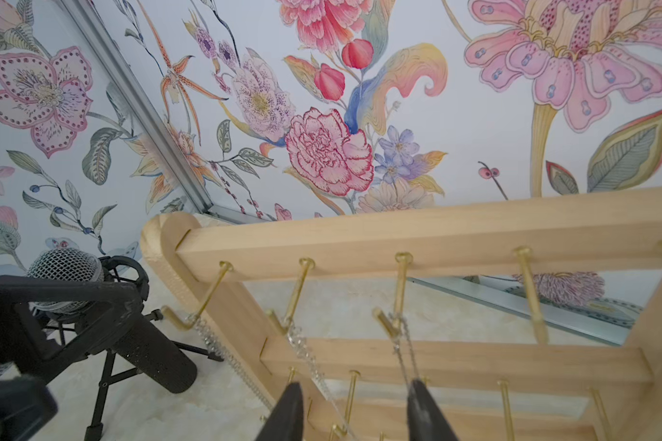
Prompt: how far is the microphone at pixel 69,264 off the gripper centerline, left or right? Say it as you would aloud.
Response: Left by twenty-three centimetres

Prompt: In the approach direction, what's the distance between the fingertips and the microphone at pixel 69,264? Say it as you would aloud.
Response: Fifteen centimetres

